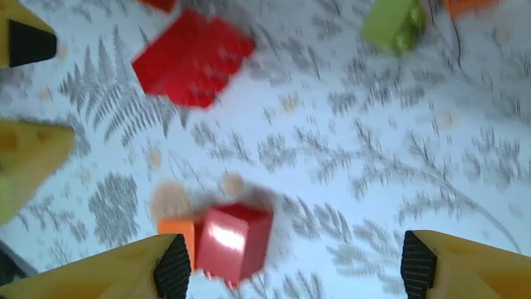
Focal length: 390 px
What gripper opening do I need for the red brick located at (231, 240)?
A. 7.9 centimetres
B. 4.2 centimetres
C. 2.3 centimetres
D. 1.2 centimetres
Answer:
B
Tell me the distance from the viewpoint to the red brick located at (231, 240).
A. 39.7 centimetres
B. 13.2 centimetres
C. 22.8 centimetres
Answer:
C
Not the pixel distance, the real one: how far is the orange brick located at (191, 229) from the red brick located at (231, 240)?
A. 3.0 centimetres
B. 5.5 centimetres
Answer:
A
